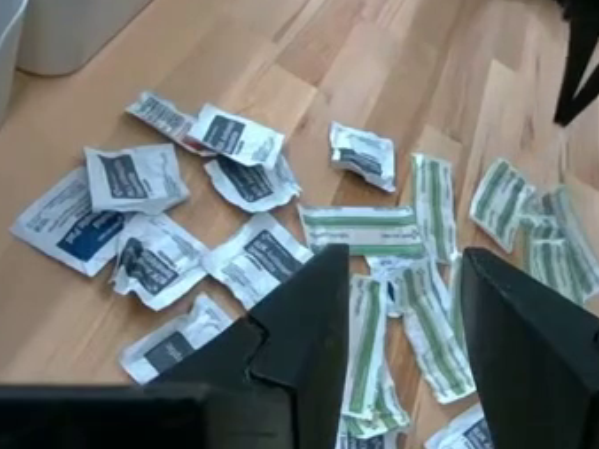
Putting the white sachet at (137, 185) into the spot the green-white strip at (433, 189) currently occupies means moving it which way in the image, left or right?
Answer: right
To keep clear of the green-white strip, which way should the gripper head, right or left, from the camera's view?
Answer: left
